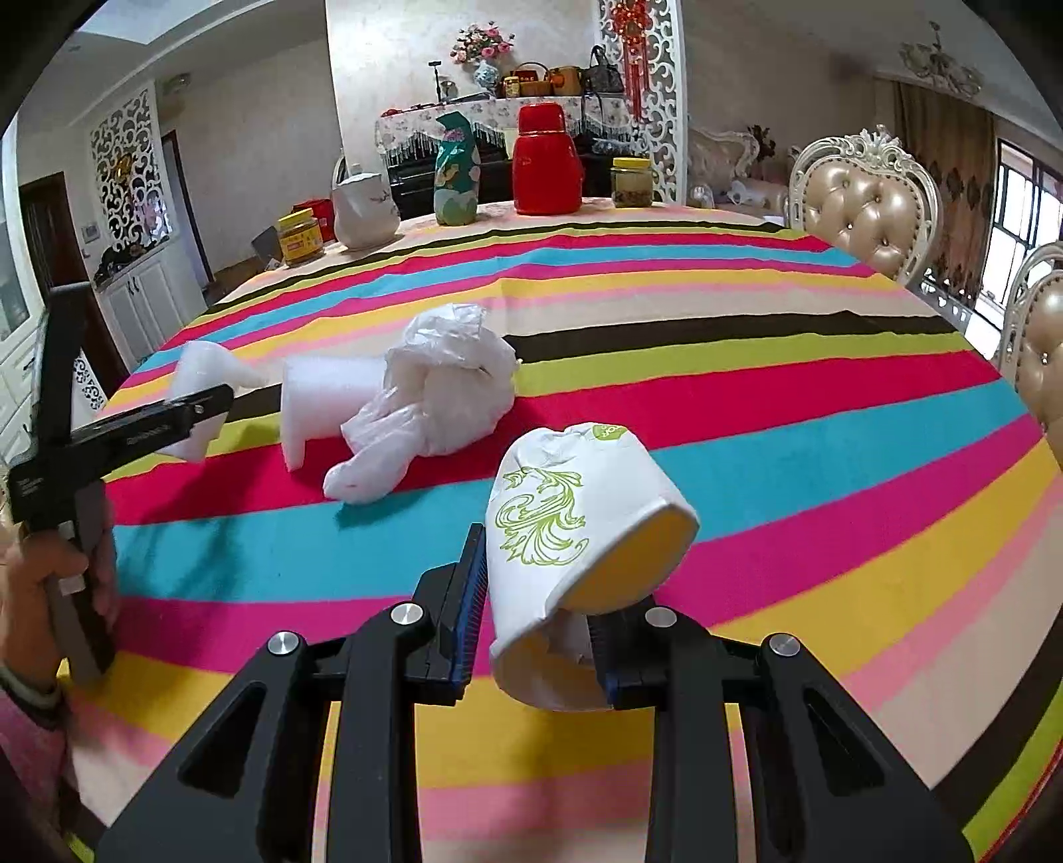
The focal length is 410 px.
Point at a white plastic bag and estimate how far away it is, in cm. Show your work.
Pixel: (448, 379)
Endpoints: (355, 503), (488, 328)
Apparent size = √((488 − 355)² + (503 − 328)²) = 220 px
Physical size ≈ 12.0 cm
Depth = focal length × physical size ÷ apparent size = 410 × 12.0 ÷ 220 = 22.4 cm
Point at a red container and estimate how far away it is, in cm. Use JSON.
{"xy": [548, 169], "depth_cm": 65.4}
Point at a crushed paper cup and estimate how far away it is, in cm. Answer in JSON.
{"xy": [588, 526], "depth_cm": 7.6}
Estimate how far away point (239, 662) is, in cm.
13.6
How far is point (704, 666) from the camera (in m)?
0.060
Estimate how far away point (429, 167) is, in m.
1.921
